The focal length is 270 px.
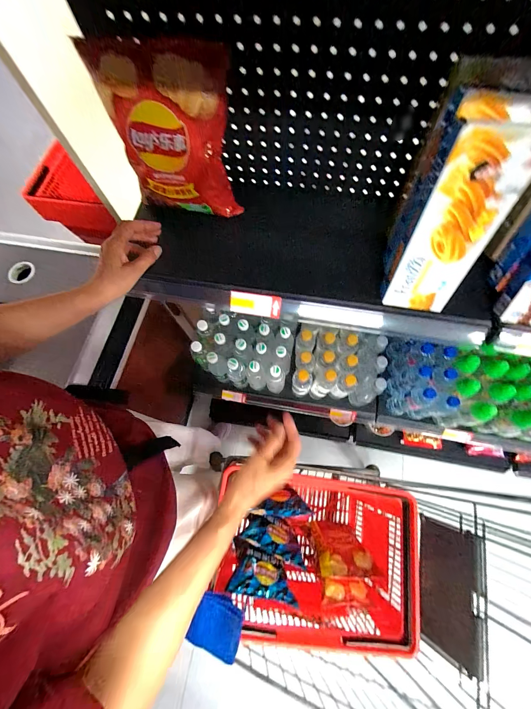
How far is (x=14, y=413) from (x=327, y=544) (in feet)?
2.504

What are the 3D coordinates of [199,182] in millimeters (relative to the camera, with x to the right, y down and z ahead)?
(-117, -302, 474)

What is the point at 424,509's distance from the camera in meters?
0.764

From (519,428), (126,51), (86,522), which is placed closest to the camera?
(86,522)

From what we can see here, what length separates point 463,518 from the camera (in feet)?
2.206

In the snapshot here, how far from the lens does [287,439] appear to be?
1.374ft

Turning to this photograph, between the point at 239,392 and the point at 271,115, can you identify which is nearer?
the point at 271,115

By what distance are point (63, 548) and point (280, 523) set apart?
24.58 inches

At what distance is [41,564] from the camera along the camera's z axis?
205mm

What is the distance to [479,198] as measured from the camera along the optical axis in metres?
0.322

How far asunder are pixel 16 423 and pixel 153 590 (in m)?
0.243

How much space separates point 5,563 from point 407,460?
4.537ft

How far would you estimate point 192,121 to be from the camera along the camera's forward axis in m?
0.401

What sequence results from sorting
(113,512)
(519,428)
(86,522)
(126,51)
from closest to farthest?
(86,522), (113,512), (126,51), (519,428)

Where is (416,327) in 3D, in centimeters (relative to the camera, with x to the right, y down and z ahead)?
(27.8, -4.9, 49.4)

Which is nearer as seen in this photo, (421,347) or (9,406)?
(9,406)

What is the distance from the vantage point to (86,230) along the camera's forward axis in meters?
0.978

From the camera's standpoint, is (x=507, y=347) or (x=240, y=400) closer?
(x=507, y=347)

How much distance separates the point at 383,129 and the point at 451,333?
0.367 metres

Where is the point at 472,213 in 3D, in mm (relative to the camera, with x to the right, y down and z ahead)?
(258, -176, 335)

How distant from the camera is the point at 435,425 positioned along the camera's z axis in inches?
37.34

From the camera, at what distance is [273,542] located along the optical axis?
2.182 feet

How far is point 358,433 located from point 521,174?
1.173 meters
